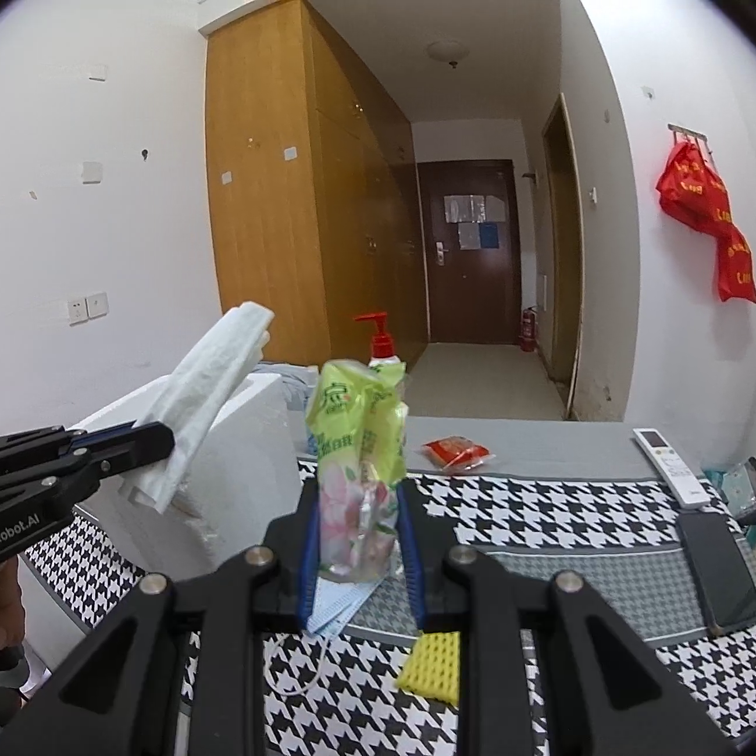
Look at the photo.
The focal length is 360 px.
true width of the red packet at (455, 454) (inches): 2.9
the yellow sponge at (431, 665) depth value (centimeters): 19.6
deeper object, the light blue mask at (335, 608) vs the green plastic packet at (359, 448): light blue mask
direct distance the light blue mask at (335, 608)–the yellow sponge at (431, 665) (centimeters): 9.5
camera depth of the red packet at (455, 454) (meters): 0.435
